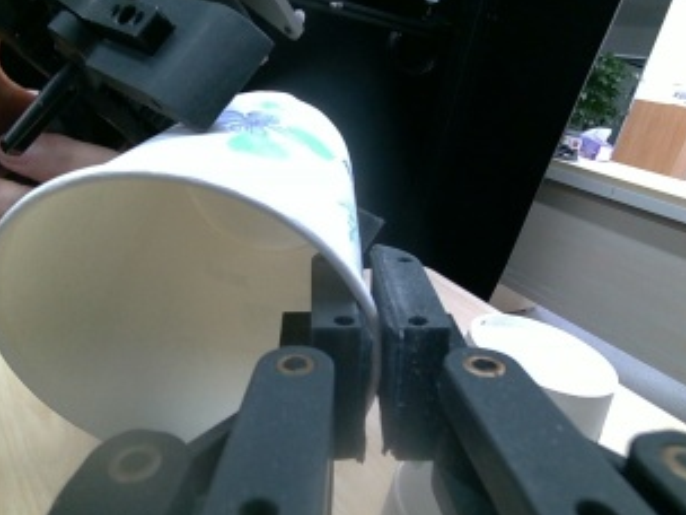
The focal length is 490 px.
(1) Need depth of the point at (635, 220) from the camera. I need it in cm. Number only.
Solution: 141.8
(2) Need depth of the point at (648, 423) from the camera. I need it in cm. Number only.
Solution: 47.9
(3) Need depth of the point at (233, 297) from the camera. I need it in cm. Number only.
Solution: 17.6
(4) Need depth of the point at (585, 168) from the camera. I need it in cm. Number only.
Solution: 151.1
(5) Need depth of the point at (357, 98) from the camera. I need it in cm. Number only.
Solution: 109.6
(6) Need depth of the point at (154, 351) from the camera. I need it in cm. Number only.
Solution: 15.4
